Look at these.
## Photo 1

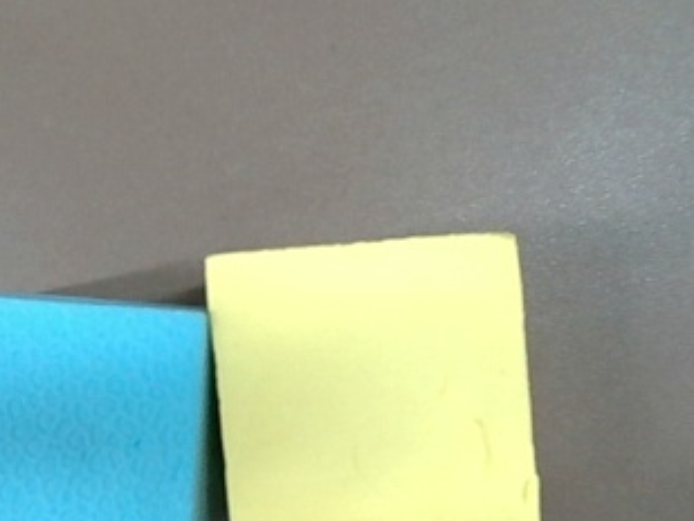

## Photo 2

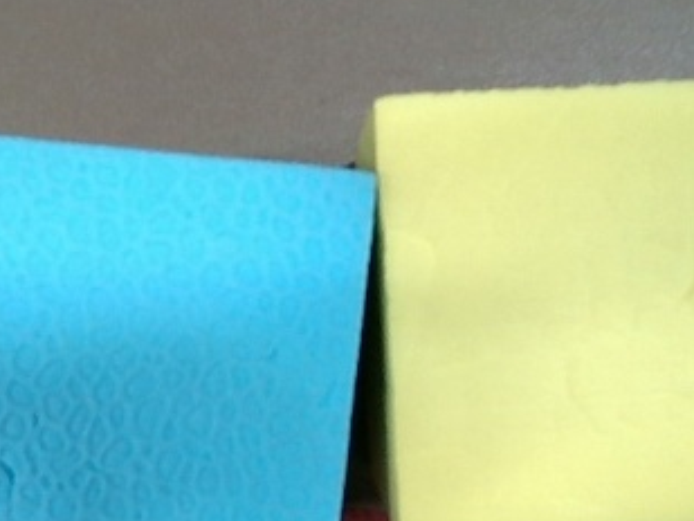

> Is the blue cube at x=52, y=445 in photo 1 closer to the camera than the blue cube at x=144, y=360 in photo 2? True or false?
False.
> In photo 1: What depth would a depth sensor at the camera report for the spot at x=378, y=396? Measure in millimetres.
158 millimetres.
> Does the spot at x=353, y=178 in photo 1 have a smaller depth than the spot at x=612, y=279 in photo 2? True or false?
False.
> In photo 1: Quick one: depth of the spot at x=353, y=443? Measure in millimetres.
158 millimetres.
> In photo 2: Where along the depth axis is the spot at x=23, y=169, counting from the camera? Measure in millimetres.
113 millimetres.
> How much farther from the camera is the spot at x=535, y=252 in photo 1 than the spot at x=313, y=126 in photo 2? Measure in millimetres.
40 millimetres.
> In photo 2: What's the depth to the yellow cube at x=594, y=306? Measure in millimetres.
118 millimetres.
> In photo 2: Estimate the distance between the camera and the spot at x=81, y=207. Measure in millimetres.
114 millimetres.
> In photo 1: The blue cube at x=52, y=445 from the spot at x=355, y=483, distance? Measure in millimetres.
57 millimetres.
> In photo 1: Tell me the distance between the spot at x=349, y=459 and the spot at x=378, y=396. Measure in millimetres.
13 millimetres.
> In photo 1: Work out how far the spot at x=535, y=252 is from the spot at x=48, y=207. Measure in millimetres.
123 millimetres.
